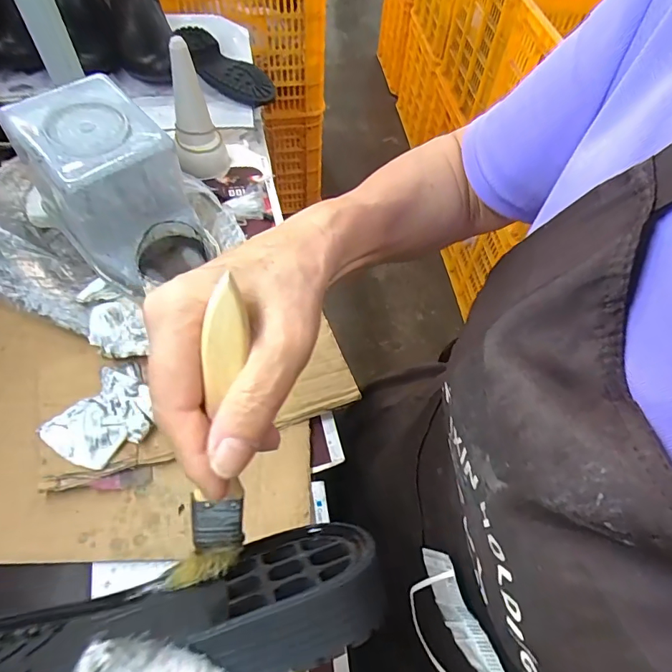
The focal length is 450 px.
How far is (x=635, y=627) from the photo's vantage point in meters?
0.15

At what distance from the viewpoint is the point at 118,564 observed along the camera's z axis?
0.33 metres

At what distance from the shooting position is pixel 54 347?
416mm

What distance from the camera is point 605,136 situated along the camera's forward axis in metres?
0.21

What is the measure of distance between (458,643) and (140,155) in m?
0.43

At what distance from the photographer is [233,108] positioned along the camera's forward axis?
683 millimetres

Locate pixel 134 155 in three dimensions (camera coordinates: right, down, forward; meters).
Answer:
(-0.162, -0.145, 0.361)

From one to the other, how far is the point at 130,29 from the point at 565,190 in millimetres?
718

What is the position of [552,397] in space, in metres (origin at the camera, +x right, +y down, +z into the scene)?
(0.084, 0.024, 0.174)

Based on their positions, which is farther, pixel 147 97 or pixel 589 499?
pixel 147 97

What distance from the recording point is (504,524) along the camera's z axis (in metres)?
0.20

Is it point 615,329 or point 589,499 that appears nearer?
point 589,499

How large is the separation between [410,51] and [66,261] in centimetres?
181.8

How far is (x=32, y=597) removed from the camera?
312mm

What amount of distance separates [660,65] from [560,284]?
3.96 inches

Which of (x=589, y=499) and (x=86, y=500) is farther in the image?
(x=86, y=500)

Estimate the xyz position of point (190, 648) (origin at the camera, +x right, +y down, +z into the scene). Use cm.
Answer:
(-5.0, 10.6, 15.3)

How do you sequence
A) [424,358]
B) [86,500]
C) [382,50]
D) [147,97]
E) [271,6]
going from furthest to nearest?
[382,50] > [424,358] > [271,6] > [147,97] > [86,500]

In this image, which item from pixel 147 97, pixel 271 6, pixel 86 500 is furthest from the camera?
pixel 271 6

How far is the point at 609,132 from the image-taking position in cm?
21.0

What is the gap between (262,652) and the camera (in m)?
0.16

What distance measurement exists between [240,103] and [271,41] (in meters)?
0.63

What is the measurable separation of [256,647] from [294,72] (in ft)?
4.56
